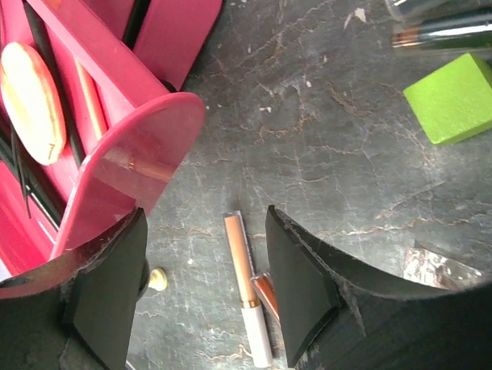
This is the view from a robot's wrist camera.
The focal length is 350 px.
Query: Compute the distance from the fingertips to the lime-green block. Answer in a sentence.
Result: From the fingertips, the distance to the lime-green block comes to 0.105 m.
